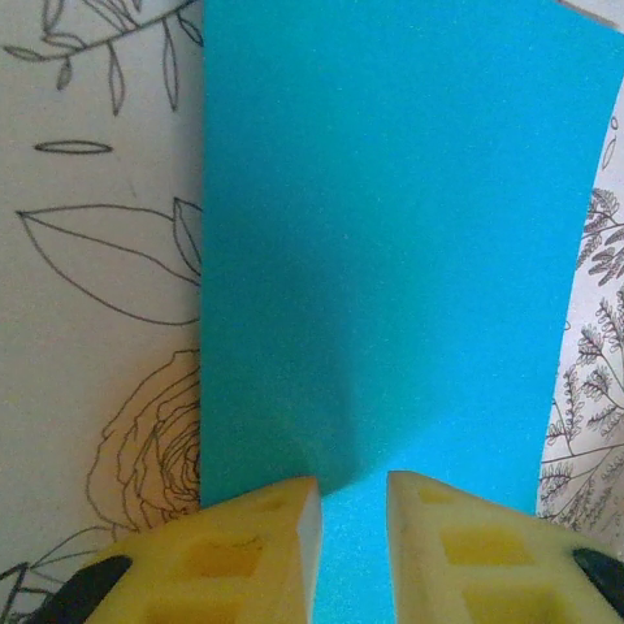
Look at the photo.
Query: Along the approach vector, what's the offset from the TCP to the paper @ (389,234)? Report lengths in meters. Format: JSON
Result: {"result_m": 0.016}
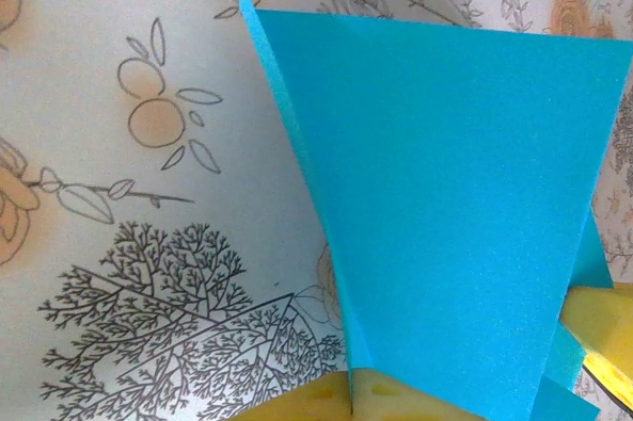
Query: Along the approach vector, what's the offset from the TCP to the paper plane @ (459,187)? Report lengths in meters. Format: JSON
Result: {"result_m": 0.042}
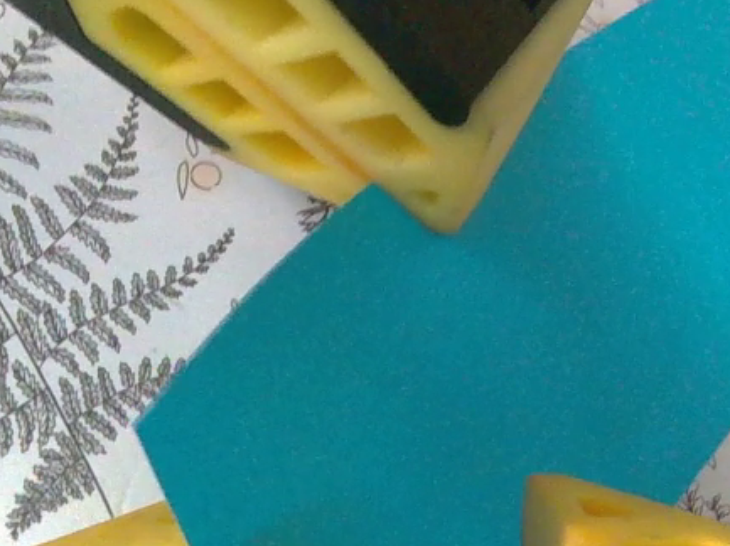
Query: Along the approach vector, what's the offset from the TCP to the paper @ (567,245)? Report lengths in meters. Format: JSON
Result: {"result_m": 0.043}
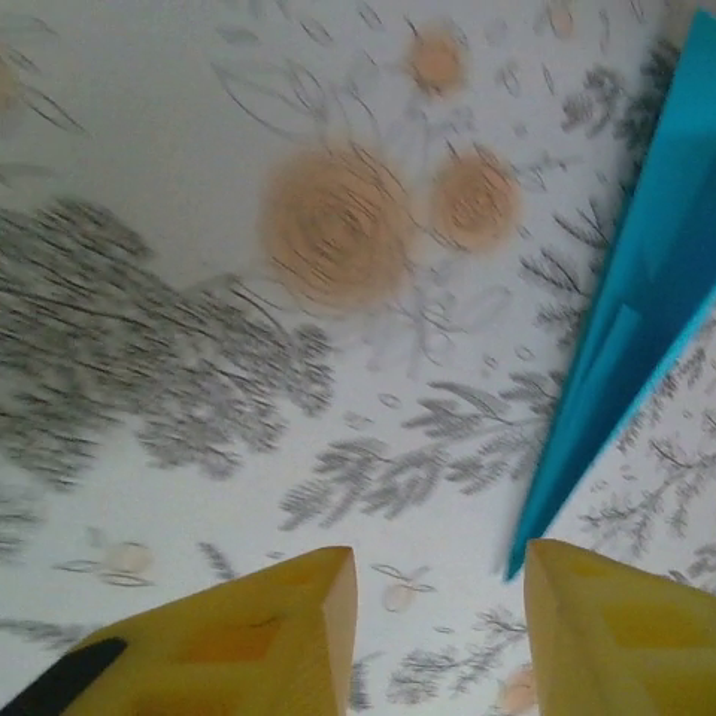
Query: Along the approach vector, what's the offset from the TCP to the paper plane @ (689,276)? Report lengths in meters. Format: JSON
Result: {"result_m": 0.126}
